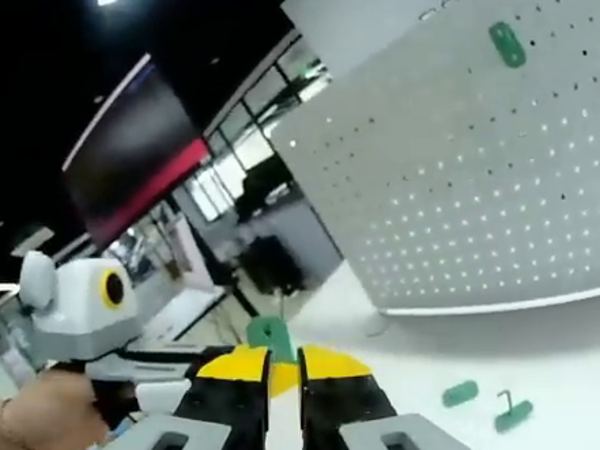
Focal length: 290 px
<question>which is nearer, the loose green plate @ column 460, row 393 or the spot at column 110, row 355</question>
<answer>the spot at column 110, row 355</answer>
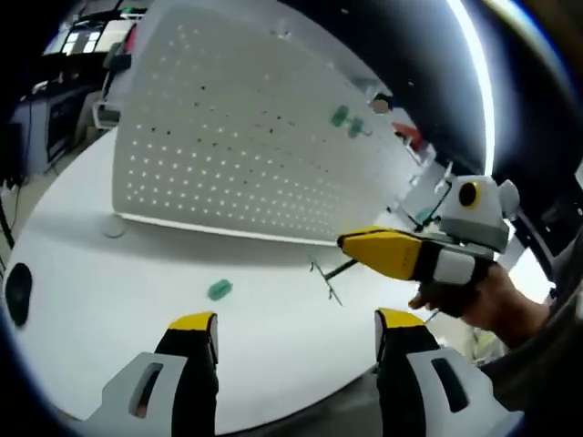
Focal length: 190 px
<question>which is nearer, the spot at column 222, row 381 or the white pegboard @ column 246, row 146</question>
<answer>the spot at column 222, row 381</answer>
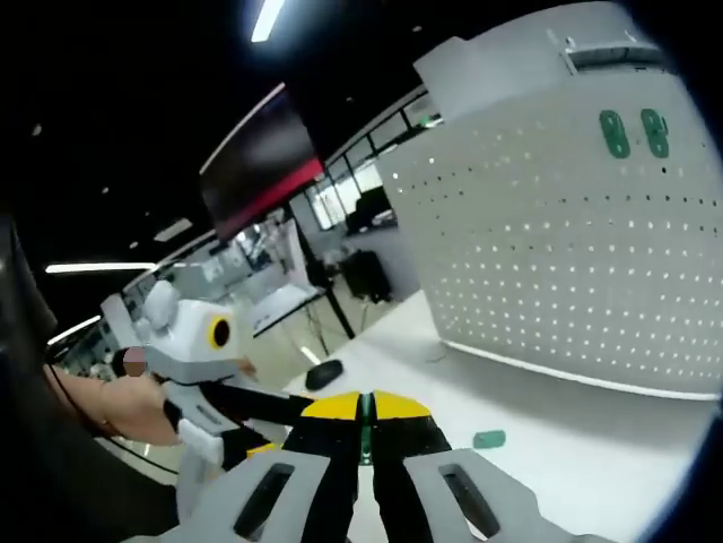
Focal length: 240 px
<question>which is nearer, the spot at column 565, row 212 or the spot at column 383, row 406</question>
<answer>the spot at column 383, row 406</answer>
